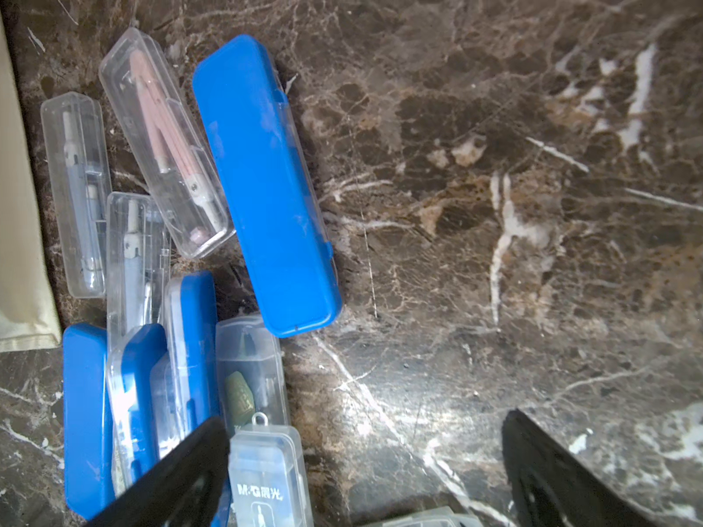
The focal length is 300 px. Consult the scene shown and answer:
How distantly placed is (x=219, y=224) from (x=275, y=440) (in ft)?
0.402

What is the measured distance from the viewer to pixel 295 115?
17.7cm

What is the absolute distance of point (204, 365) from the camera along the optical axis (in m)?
0.168

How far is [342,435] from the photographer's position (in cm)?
18.7

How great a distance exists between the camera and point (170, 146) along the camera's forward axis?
19.6 cm

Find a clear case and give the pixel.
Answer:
[267, 474]

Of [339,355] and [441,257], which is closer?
[441,257]

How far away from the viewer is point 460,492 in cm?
16.5

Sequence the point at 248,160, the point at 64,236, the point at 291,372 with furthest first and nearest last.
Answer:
the point at 64,236 > the point at 291,372 > the point at 248,160

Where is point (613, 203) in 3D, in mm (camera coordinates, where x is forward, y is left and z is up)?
(128, -118, 25)

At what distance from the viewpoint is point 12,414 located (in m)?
0.315

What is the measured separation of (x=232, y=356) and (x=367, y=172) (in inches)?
5.23

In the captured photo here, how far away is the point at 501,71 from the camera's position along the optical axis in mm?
137

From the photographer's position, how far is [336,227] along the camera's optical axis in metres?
0.175

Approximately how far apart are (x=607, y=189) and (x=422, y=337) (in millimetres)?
109

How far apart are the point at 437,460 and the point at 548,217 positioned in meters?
0.137

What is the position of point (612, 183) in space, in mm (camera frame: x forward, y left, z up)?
(127, -117, 33)
